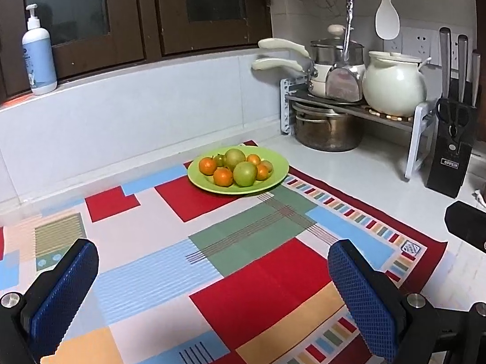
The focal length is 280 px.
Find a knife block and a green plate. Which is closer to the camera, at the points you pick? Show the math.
Knife block: pixel (451, 144), depth ~ 40.0 cm
Green plate: pixel (275, 176), depth ~ 56.9 cm
Depths: 40.0 < 56.9
Closer: knife block
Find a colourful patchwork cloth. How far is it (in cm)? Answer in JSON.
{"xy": [253, 290], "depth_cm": 33.4}
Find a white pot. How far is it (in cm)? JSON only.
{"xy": [394, 87], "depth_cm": 46.7}
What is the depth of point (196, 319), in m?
0.30
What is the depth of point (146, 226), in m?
0.48
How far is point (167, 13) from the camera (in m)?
0.60
